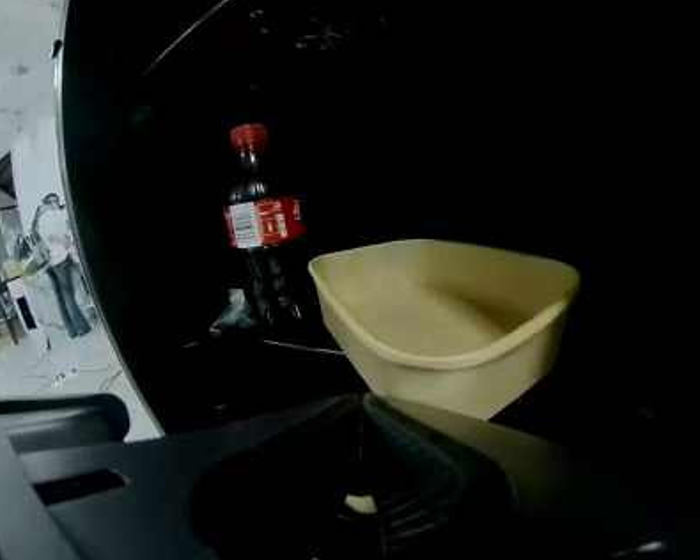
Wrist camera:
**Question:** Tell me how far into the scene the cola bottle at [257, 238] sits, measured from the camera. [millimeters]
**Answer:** Seen from the camera, the cola bottle at [257, 238] lies at a depth of 181 mm.

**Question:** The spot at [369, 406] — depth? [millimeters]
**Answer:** Along the camera's viewing axis, the spot at [369, 406] is 96 mm out.

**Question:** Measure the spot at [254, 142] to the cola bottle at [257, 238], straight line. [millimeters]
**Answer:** Measured in 3D, the distance from the spot at [254, 142] to the cola bottle at [257, 238] is 72 mm.

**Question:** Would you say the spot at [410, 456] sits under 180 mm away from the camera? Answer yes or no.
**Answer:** yes

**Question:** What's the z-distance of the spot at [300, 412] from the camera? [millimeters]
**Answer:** The image puts the spot at [300, 412] at a depth of 90 mm.

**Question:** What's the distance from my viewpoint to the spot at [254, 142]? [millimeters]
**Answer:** From the lens, the spot at [254, 142] is about 178 mm away.

